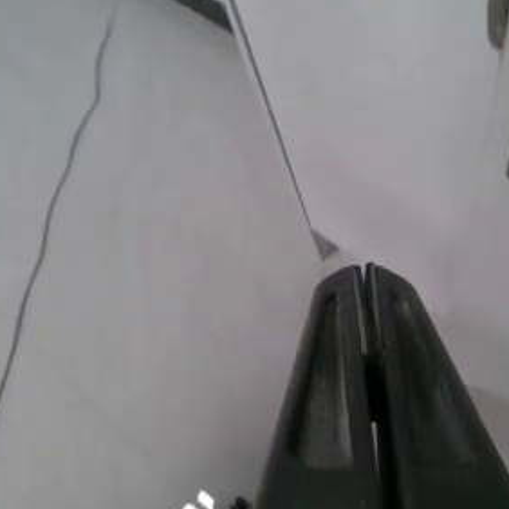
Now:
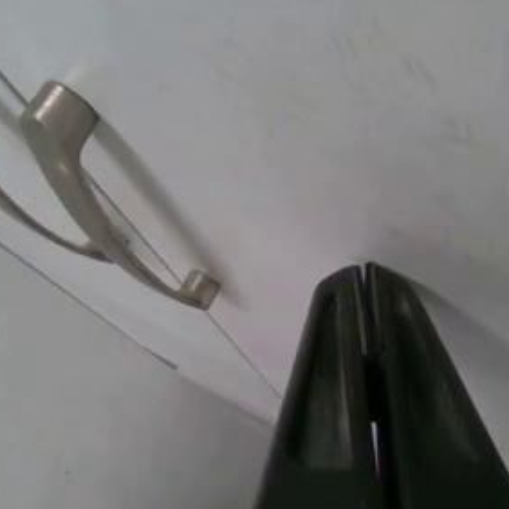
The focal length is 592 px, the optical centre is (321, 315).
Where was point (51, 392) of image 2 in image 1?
[211, 263]
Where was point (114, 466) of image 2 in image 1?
[259, 333]
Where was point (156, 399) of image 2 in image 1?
[302, 282]
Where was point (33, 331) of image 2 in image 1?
[200, 209]
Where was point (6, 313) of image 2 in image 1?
[178, 191]
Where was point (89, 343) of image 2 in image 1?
[248, 227]
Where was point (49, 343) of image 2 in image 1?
[213, 222]
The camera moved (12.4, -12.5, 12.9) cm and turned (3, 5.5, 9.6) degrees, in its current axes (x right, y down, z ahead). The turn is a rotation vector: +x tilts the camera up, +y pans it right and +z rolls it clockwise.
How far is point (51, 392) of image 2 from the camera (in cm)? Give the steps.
In image 1: (211, 263)
Lens distortion: small
Without the rotation = (211, 263) rotated by (-3, -5.5, -9.6) degrees = (147, 317)
Disparity in x = 147 - 51 = 96 px
Pixels from centre = 147 - 321 = -174 px
Depth = (focal length * move right - pixels from centre * move ahead) / disparity = (592 * 12.4 - (-174) * 12.9) / 96 = (7340.8 - (-2244.6)) / 96 = 9585.4 / 96 = 99.8 cm
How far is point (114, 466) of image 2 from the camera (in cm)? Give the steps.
In image 1: (259, 333)
Lens distortion: small
Without the rotation = (259, 333) rotated by (-3, -5.5, -9.6) degrees = (207, 380)
Disparity in x = 207 - 114 = 93 px
Pixels from centre = 207 - 321 = -114 px
Depth = (focal length * move right - pixels from centre * move ahead) / disparity = (592 * 12.4 - (-114) * 12.9) / 93 = (7340.8 - (-1470.6)) / 93 = 8811.4 / 93 = 94.7 cm
